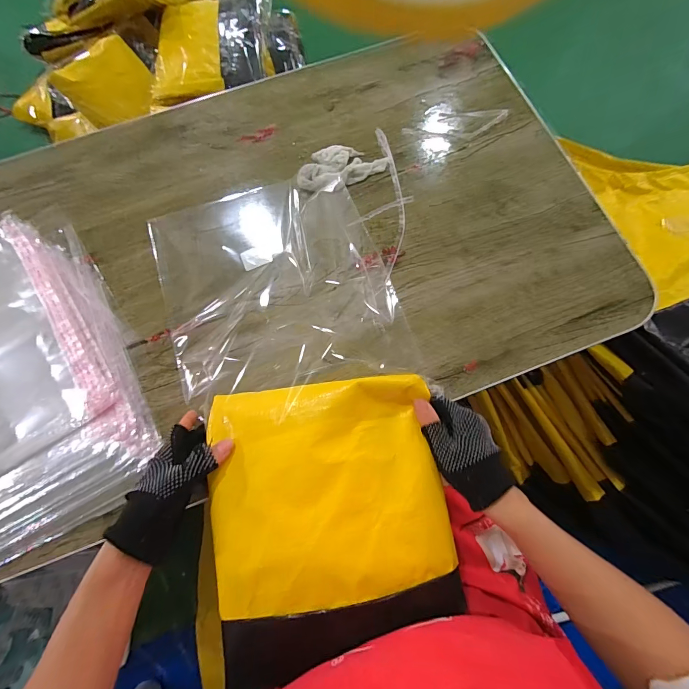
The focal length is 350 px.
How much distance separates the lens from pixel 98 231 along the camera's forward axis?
20.34 inches

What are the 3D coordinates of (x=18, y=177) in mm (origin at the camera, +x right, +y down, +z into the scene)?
(-502, -257, 539)

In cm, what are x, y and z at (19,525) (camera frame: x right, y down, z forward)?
(-38.2, 21.2, 41.2)

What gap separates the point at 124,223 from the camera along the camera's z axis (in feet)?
1.67

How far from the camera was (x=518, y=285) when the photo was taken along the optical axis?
47.4 cm

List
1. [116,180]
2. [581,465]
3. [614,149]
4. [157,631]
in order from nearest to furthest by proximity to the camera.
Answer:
1. [116,180]
2. [581,465]
3. [157,631]
4. [614,149]

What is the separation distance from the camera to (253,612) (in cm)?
31.0

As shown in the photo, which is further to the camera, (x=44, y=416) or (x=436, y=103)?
(x=436, y=103)

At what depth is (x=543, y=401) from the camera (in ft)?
2.36

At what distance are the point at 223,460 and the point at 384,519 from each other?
168 millimetres

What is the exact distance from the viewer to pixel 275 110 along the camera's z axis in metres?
0.58

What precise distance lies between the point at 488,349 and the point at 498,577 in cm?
27.1

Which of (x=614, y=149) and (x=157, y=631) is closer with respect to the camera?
(x=157, y=631)

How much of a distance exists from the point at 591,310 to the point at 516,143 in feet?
0.92

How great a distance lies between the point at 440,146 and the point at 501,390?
497 millimetres

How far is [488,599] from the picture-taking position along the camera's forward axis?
15.20 inches

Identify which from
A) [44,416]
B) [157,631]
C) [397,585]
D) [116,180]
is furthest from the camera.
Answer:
[157,631]

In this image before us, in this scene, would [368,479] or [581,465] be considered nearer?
[368,479]

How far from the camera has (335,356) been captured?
452 mm

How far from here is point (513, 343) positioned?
0.46 metres

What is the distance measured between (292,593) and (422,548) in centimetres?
12.5

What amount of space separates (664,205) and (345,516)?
3.765 feet

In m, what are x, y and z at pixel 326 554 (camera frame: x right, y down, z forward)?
(-0.016, 0.190, 0.317)
